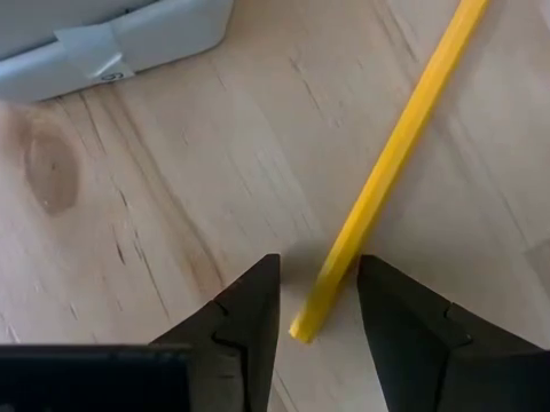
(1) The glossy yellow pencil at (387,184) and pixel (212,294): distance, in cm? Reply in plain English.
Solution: Taking depth into account, the glossy yellow pencil at (387,184) and pixel (212,294) are 6.2 centimeters apart.
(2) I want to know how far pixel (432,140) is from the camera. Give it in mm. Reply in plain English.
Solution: Along the camera's viewing axis, pixel (432,140) is 109 millimeters out.
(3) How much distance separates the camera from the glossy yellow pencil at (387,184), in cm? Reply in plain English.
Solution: In camera coordinates, the glossy yellow pencil at (387,184) has a depth of 10.7 centimeters.
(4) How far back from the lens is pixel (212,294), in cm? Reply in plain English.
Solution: Pixel (212,294) sits 11.3 centimeters from the camera.
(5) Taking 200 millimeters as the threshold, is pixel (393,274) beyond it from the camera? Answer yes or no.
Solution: no
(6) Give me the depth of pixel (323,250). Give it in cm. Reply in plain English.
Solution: Along the camera's viewing axis, pixel (323,250) is 11.1 centimeters out.
